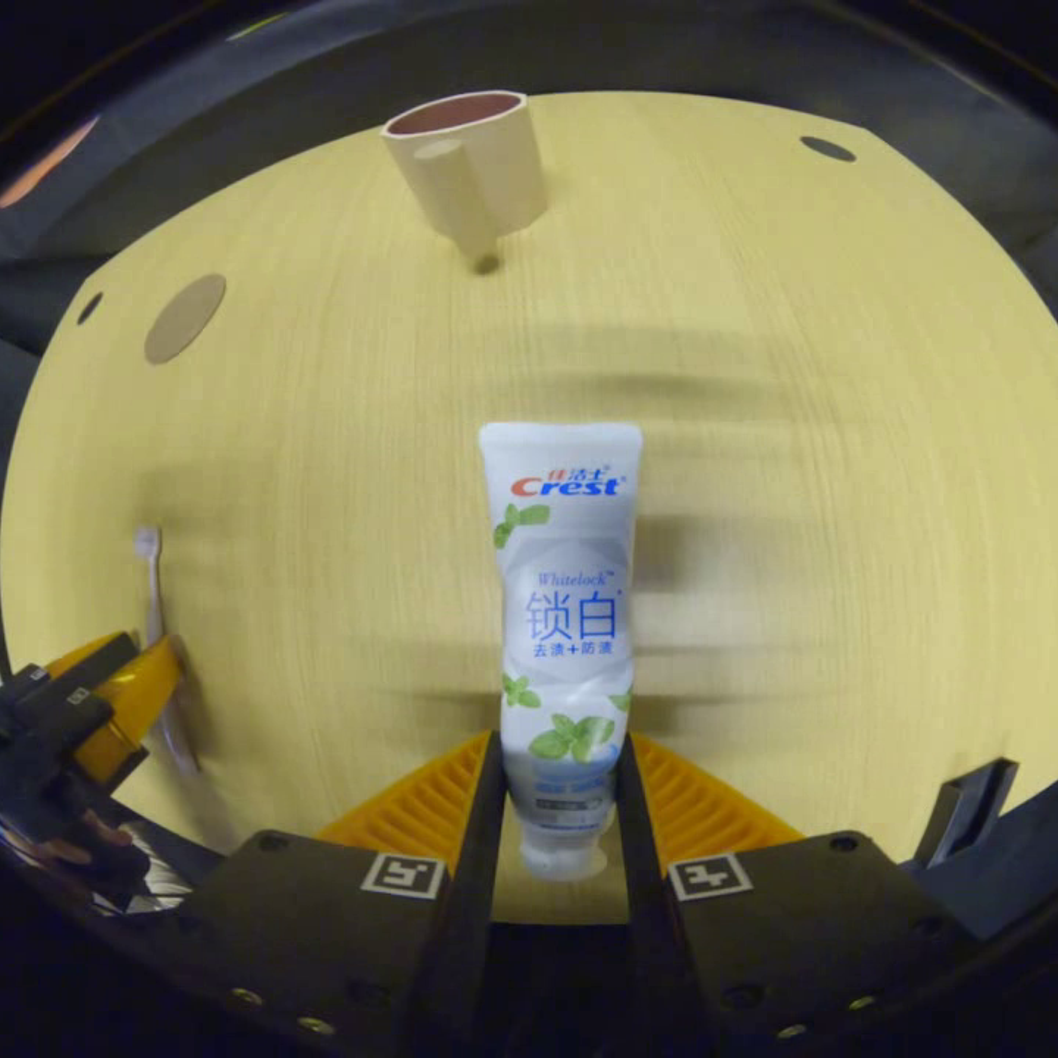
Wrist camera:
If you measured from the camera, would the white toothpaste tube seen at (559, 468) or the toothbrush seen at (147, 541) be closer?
Looks like the white toothpaste tube.
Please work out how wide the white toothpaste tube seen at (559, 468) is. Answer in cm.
3.3 centimetres or so.
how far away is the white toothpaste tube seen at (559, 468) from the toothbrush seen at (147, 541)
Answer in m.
It's about 0.248 metres.
